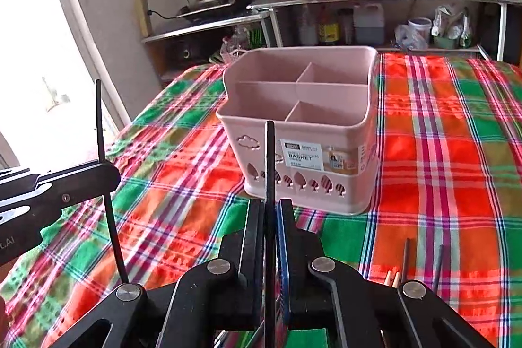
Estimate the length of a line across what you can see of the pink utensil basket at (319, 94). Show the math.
Physical span ~ 17.0 cm
Edges: (297, 47), (298, 205)
Apparent span = sqrt((298 - 297)**2 + (205 - 47)**2) = 158 px
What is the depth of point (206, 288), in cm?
6.5
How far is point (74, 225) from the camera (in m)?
0.348
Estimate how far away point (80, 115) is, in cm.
243.7
